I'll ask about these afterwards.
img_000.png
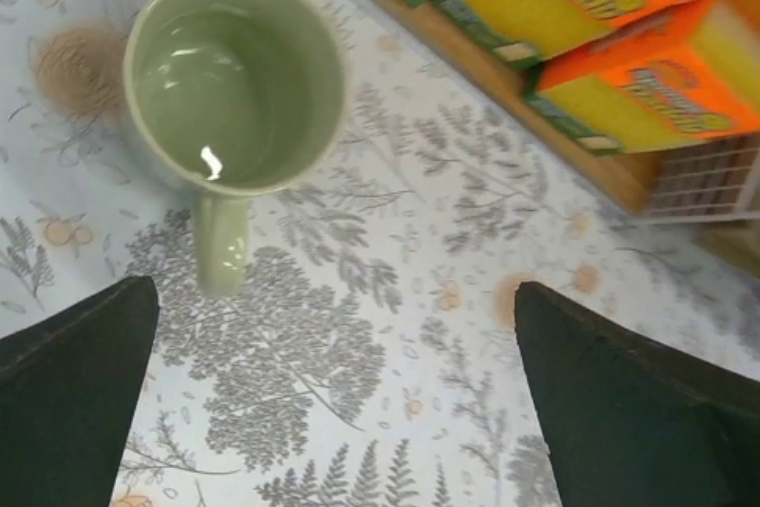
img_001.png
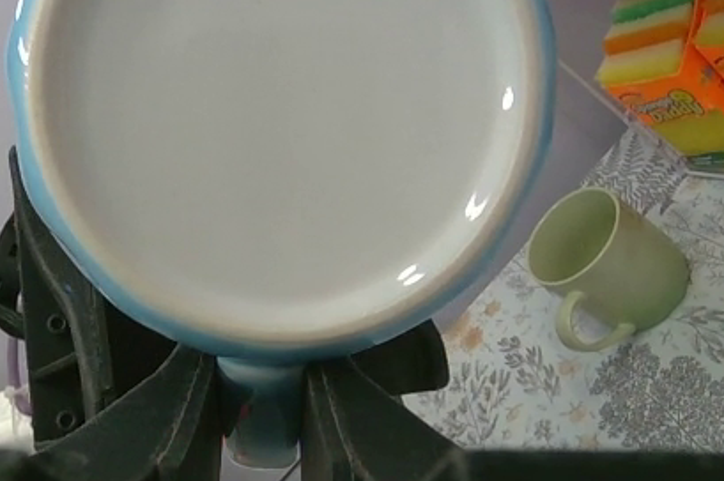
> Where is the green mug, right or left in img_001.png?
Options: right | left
right
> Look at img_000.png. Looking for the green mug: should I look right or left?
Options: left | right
left
